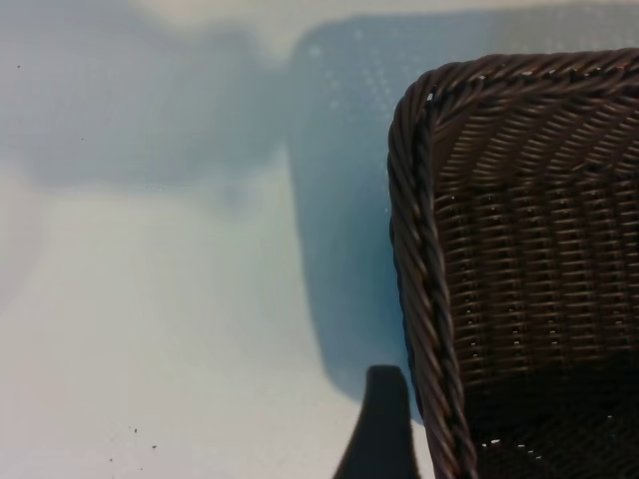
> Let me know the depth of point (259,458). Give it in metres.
0.280 m
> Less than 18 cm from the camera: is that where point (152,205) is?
nope
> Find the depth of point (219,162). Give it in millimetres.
281 mm
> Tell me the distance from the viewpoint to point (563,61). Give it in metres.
0.228 m
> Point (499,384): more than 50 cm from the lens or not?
nope
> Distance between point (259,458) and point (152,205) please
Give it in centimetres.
14.8 cm
